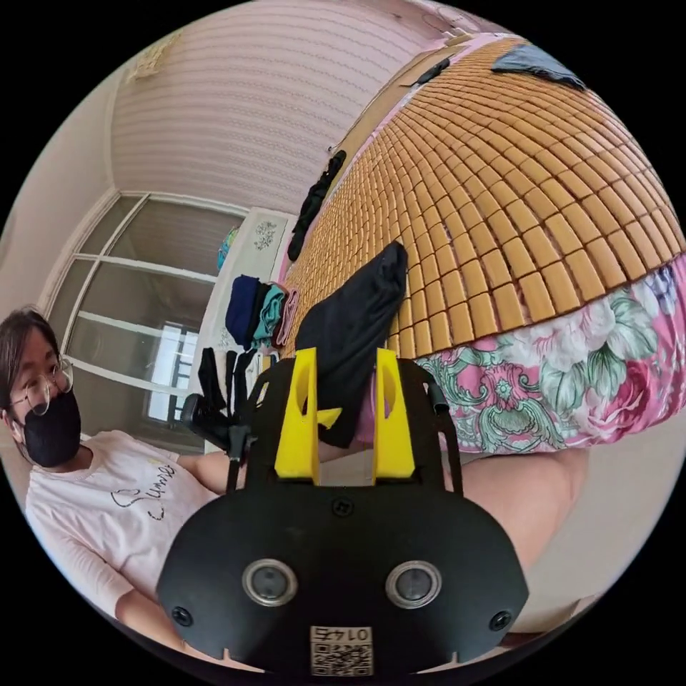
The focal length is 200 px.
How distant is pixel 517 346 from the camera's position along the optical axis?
4.49 inches

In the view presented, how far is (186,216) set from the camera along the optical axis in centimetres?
143.4

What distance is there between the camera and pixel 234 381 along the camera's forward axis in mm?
744

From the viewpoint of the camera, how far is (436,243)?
0.637ft

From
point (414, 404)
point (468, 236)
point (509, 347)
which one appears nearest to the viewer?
point (414, 404)

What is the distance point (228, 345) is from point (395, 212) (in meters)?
1.25

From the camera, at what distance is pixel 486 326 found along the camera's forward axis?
0.14m

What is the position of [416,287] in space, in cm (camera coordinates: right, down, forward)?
(8.3, -7.1, 21.3)

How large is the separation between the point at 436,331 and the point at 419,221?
15.6cm

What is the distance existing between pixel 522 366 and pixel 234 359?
0.88 m

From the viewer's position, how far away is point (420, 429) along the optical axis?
71 millimetres

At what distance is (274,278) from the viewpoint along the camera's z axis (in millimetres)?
1435

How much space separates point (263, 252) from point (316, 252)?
1046 mm

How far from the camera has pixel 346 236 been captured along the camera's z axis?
46.3 cm

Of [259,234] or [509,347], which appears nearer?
[509,347]

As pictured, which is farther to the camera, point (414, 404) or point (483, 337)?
point (483, 337)

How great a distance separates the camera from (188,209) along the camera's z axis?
1358mm

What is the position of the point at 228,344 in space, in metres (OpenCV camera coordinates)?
(-0.758, -0.041, 1.184)

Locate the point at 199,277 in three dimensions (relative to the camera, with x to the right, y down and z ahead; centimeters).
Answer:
(-113.8, -56.8, 126.9)

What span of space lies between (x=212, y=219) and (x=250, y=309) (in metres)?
1.75

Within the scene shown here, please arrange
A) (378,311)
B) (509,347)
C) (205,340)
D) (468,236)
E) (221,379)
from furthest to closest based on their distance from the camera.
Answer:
(205,340) > (221,379) > (378,311) > (468,236) > (509,347)

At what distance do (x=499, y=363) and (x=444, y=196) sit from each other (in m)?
0.21

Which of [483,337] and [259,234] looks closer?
[483,337]
